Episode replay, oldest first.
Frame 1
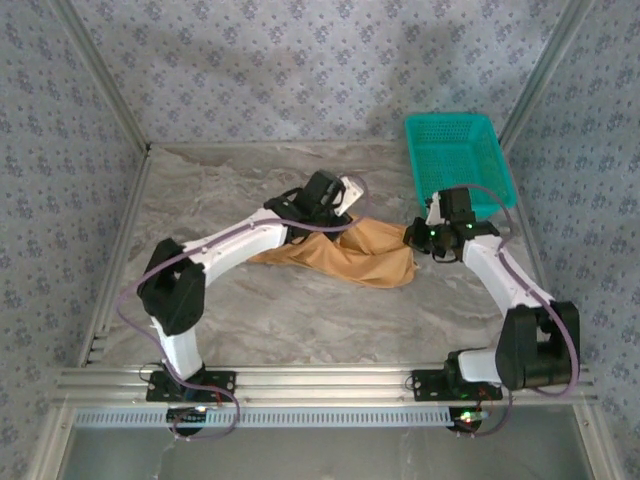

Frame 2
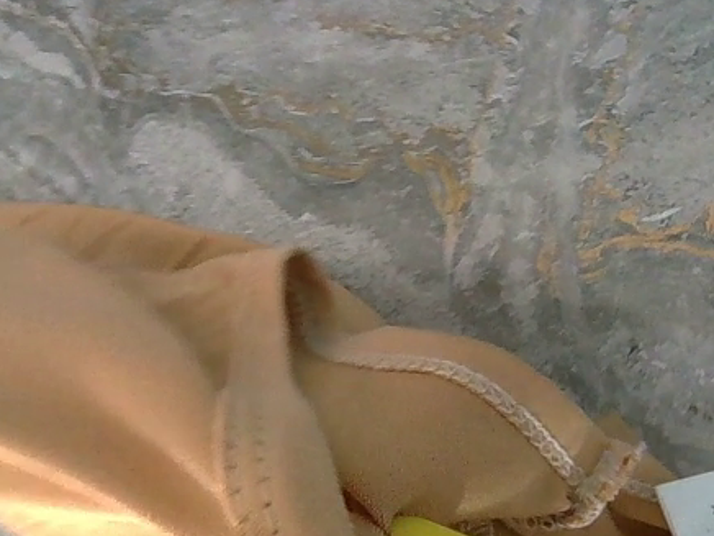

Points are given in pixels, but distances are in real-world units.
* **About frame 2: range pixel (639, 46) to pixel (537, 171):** 4.3 cm
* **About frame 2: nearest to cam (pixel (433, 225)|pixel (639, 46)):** pixel (639, 46)
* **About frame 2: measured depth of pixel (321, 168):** 23.7 cm
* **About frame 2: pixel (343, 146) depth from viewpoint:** 23.2 cm
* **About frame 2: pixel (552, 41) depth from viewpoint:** 19.2 cm
